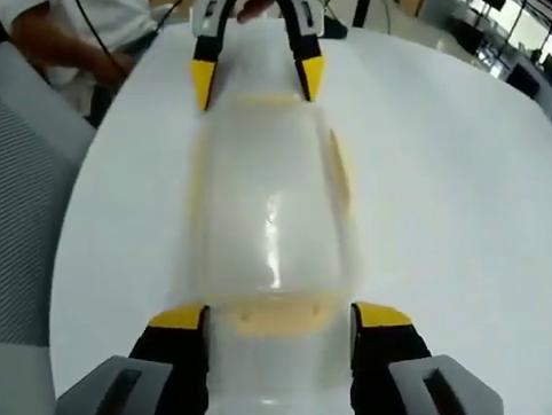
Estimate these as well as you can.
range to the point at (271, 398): 118 millimeters.
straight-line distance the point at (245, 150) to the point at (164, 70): 182 millimeters.
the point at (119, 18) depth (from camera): 375 millimeters.
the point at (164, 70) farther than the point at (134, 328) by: 121 millimeters.
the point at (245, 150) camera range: 197 millimeters.
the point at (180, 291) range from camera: 145 millimeters.
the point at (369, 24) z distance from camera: 1992 millimeters.
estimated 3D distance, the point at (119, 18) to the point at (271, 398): 759 millimeters.
